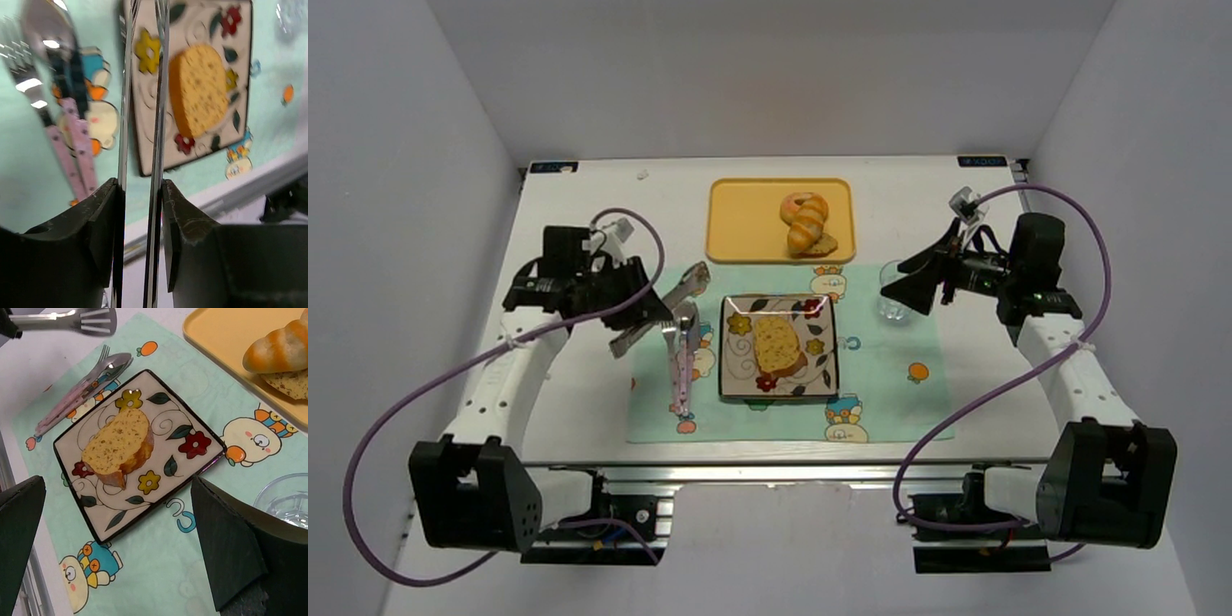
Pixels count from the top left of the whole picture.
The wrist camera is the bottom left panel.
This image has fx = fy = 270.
How long is a straight line from the fingertips to the small bread chunk near (300, 384) in m? Just the number. -> 0.299
